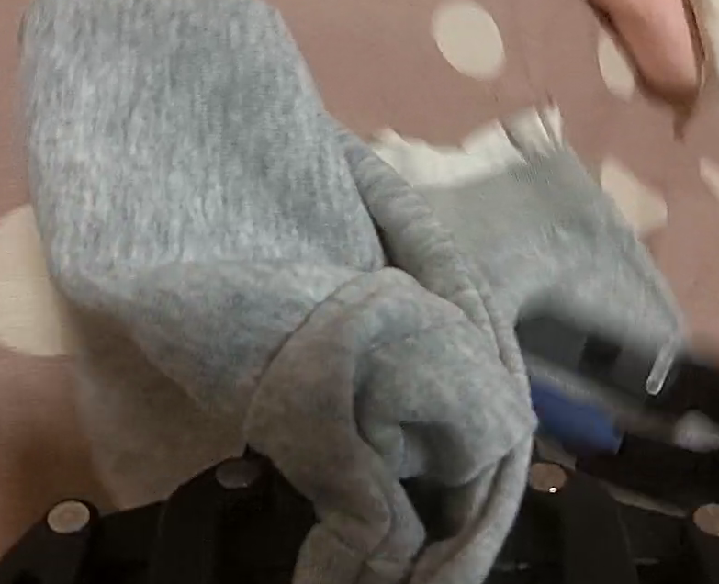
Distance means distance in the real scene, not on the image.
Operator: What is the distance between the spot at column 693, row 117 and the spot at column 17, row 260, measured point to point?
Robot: ~65.1 cm
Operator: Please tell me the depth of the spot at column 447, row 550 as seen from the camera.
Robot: Looks like 7.7 cm.
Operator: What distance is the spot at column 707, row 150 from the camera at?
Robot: It's 52.8 cm away.
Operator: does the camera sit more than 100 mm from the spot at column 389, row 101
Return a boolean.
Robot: True
